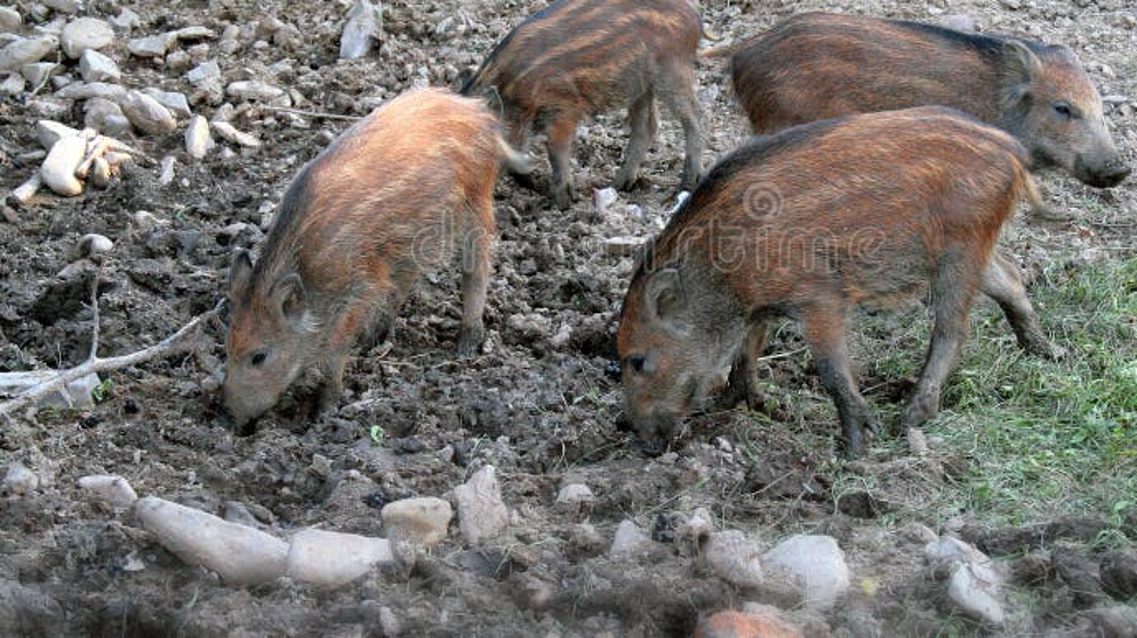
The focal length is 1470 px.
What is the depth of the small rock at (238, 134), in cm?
644.1
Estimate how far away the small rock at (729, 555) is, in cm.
374.2
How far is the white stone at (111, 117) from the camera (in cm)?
646.9
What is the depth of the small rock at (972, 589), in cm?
362.1
